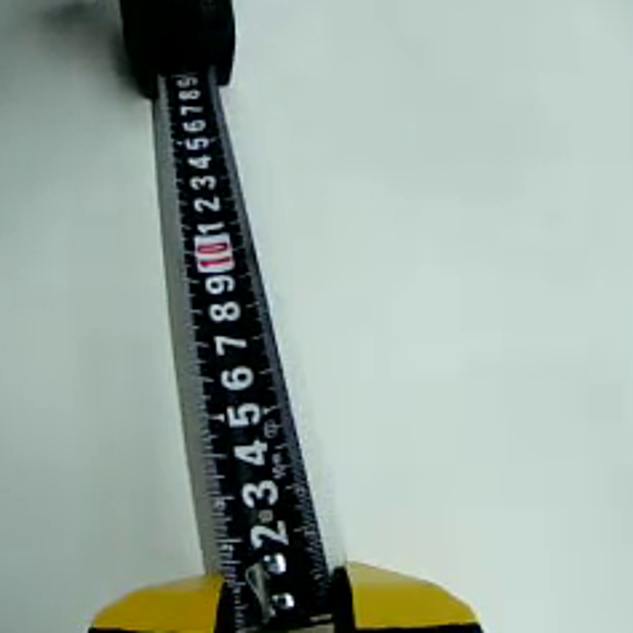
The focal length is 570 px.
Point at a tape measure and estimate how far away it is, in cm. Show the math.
Position in the image: (241, 439)
Opposite edges: (183, 363), (274, 342)
Apparent size = sqrt((274 - 183)^2 + (363 - 342)^2) = 93 px
Physical size: about 2.4 cm
Distance = focal length * physical size / apparent size = 570 * 2.4 / 93 = 14.7 cm
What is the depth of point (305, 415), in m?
0.148
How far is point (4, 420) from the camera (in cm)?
14.9
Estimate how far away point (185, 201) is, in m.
0.174
